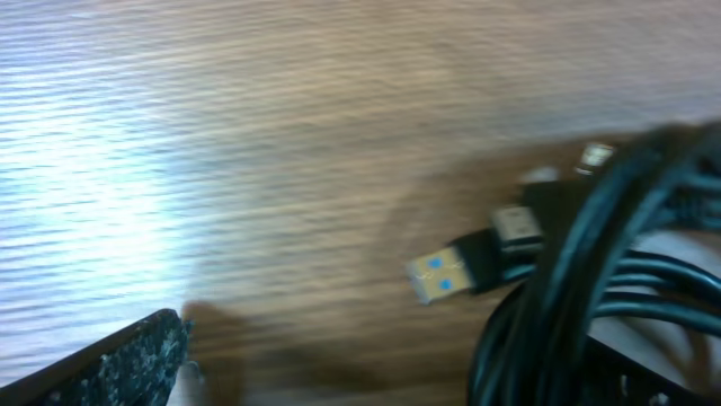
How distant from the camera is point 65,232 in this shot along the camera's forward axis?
9.9cm

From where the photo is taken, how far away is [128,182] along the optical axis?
10.1 cm

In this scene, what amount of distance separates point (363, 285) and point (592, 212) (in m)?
0.059

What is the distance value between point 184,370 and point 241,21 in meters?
0.099

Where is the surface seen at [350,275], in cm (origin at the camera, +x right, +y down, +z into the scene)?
(-0.3, 2.0, 10.2)

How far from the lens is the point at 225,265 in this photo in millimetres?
101

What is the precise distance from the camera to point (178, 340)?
94 mm

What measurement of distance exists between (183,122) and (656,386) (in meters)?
0.120

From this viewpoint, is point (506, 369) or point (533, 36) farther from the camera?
point (533, 36)

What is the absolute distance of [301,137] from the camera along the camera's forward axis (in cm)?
10.4

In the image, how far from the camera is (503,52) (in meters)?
0.108

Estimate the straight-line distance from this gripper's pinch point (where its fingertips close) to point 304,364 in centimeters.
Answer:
1.9

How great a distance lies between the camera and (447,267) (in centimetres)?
10.2

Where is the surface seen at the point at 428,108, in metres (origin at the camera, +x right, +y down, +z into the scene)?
(0.020, -0.028, 0.106)

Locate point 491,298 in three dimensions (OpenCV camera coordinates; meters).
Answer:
(0.037, 0.027, 0.104)

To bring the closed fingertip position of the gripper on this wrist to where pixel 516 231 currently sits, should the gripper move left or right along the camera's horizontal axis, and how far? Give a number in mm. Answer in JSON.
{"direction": "right", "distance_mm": 43}

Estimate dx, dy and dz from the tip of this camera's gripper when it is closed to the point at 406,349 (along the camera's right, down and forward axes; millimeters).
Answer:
(14, 7, 7)

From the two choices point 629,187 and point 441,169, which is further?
point 441,169

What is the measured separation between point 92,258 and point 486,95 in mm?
120

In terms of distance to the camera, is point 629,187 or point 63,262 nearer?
point 629,187

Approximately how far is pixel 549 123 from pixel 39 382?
5.07 inches

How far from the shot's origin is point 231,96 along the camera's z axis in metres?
0.103

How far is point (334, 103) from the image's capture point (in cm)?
10.5

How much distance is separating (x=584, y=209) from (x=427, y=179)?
4.1cm

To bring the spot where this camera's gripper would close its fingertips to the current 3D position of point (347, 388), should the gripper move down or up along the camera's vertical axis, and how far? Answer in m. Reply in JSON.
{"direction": "down", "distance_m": 0.018}
